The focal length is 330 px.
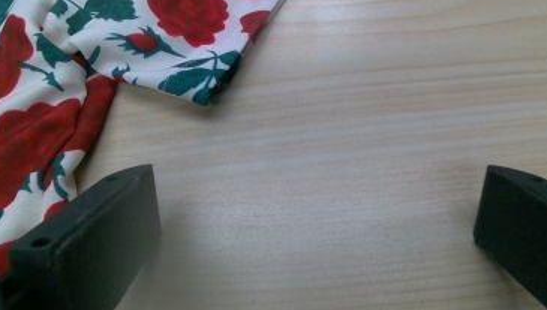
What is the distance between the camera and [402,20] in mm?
135

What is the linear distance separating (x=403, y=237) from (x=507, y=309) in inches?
1.23

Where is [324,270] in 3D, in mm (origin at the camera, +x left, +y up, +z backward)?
(-14, -32, -90)

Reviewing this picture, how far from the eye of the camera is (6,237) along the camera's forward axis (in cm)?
9.1

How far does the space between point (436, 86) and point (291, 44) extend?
0.058 m

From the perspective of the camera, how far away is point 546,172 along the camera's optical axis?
0.330ft

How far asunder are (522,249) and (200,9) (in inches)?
5.20

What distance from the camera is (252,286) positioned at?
0.292ft

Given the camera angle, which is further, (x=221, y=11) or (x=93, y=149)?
(x=221, y=11)

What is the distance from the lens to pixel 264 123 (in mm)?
114

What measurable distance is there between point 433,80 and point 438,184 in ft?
0.142

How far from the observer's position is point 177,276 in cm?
9.1

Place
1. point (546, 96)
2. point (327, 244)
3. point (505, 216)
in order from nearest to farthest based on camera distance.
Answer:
point (505, 216) < point (327, 244) < point (546, 96)

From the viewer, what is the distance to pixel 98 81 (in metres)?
0.118

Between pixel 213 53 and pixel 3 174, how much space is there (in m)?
0.076

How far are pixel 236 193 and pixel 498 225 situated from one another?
7.0 centimetres

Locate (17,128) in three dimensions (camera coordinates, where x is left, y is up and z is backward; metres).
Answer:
(0.082, 0.009, -0.107)

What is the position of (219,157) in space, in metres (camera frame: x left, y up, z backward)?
(0.018, -0.001, -0.108)

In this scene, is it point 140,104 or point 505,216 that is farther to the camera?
point 140,104

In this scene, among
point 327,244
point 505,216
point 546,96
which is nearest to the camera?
point 505,216

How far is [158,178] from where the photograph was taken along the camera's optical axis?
0.106m

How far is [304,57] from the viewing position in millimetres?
127
